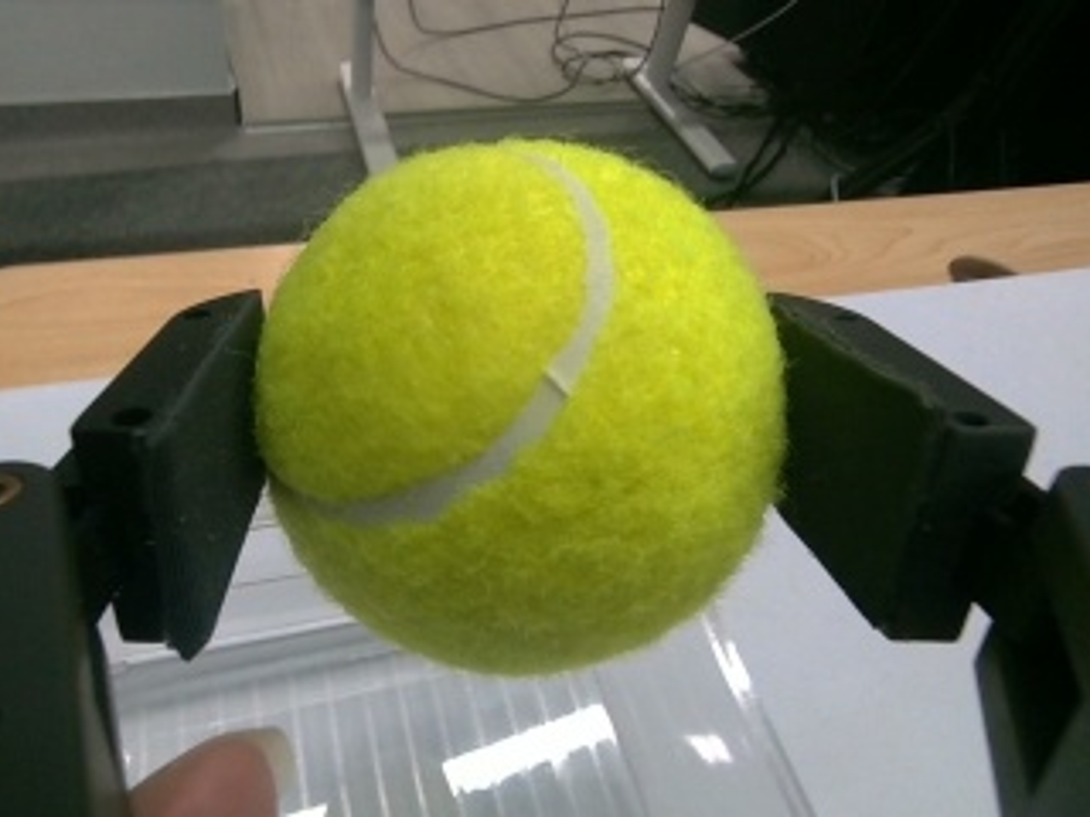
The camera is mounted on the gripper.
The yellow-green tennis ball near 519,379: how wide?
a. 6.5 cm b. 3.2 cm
a
